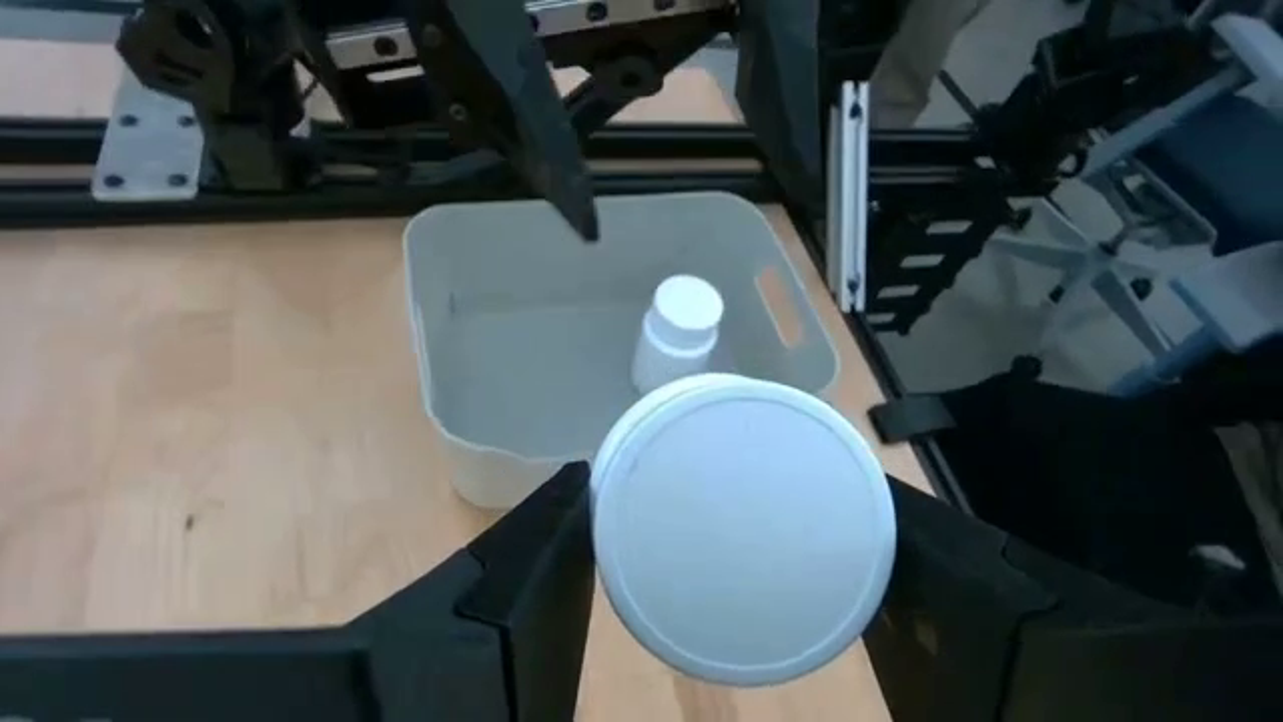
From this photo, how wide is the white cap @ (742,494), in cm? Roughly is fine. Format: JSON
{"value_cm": 4}
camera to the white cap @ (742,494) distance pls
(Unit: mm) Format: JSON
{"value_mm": 77}
